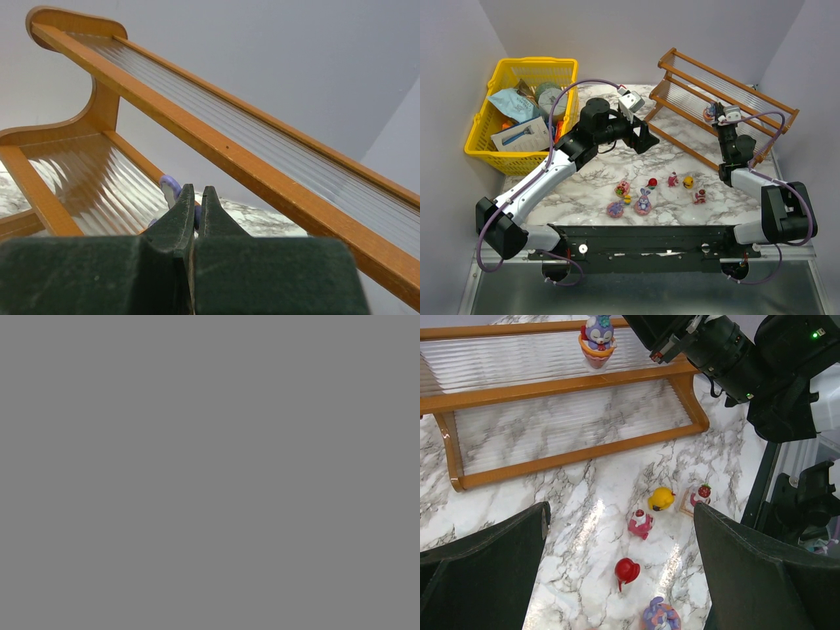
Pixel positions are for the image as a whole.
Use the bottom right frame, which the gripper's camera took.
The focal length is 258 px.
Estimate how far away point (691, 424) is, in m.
0.56
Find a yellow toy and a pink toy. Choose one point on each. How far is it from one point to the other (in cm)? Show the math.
Yellow toy: pixel (661, 500), depth ≈ 43.7 cm
Pink toy: pixel (641, 522), depth ≈ 40.4 cm
Offset in the image plane ≈ 4.8 cm
Depth offset = 43.7 - 40.4 = 3.3 cm
Distance = √(offset in the image plane² + depth offset²) = √(4.8² + 3.3²) = 5.8 cm
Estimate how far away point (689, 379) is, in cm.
56.7
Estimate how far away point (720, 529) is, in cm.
10.4
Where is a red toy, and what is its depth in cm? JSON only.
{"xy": [626, 571], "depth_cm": 37.6}
